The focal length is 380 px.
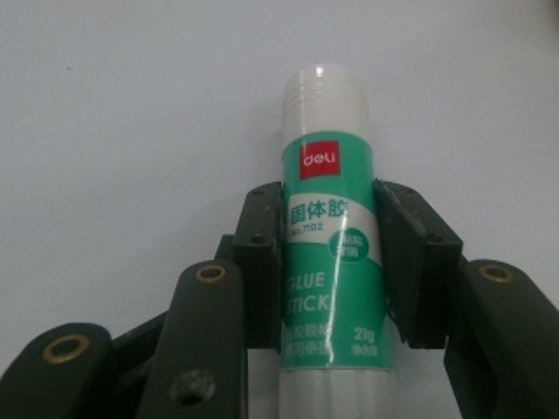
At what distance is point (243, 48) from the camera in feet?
0.49

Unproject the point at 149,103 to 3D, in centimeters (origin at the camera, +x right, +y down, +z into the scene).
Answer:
(-4.7, -3.8, 13.6)

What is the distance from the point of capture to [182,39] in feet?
0.50

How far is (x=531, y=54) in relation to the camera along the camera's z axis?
14.1cm

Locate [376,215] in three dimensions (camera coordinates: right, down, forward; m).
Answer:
(0.022, 0.001, 0.085)

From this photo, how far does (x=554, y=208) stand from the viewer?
11.1 cm

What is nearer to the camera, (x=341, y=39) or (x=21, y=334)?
(x=21, y=334)

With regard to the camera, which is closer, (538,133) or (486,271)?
(486,271)

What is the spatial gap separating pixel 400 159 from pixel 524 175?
0.127 feet

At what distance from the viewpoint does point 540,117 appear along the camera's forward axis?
0.13 m

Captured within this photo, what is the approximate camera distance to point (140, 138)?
5.09 inches

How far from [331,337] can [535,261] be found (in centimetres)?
7.2

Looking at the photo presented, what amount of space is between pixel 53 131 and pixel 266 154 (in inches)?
2.96

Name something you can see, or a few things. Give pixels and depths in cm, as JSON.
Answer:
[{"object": "glue stick", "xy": [331, 236], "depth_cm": 7.7}]

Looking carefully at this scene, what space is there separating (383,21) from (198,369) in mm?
152

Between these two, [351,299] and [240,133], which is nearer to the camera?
[351,299]

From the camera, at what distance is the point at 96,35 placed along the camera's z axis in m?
0.15

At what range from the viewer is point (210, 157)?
0.12 metres
